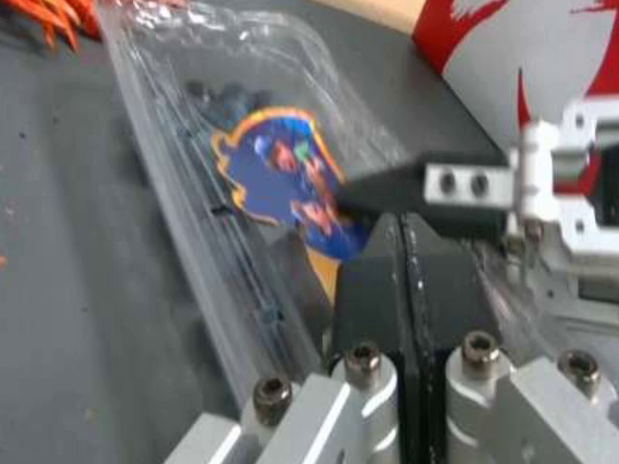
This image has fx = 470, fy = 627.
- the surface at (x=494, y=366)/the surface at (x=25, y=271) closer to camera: surface at (x=494, y=366)
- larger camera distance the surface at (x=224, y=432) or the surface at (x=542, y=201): surface at (x=542, y=201)
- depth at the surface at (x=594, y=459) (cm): 6.5
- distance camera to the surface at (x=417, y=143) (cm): 31.2
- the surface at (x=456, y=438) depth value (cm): 9.3
